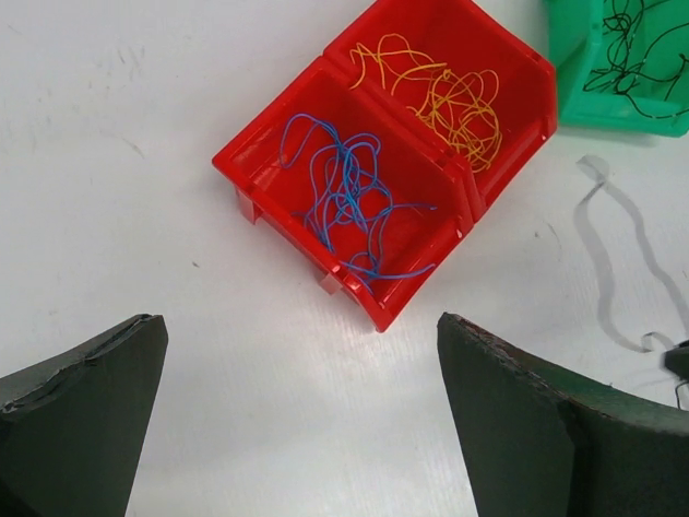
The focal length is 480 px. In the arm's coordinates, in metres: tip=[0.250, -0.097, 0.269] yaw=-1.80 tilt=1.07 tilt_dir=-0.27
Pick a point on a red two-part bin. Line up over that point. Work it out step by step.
Red two-part bin: pixel (447, 27)
Where the gripper would land: (284, 347)
Offset right in the picture ~ 0.134 m
Offset up in the picture ~ 0.265 m
Picture right, in the arm's axes = (cos(yaw), sin(yaw)) = (cos(-1.80), sin(-1.80)) = (-0.227, -0.974)
Picture up, in the arm's axes = (-sin(yaw), cos(yaw)) = (0.974, -0.227)
Move = offset right * picture right + offset up * picture up = 0.134 * (-0.227, -0.974) + 0.265 * (0.974, -0.227) = (0.228, -0.191) m
Goal = tip + move = (0.250, -0.097) + (0.228, -0.191) = (0.478, -0.288) m
Length of the move = sqrt(0.228**2 + (-0.191)**2) = 0.297 m
Lined up to begin with (within 0.02 m)? 0.297 >= 0.02, so no
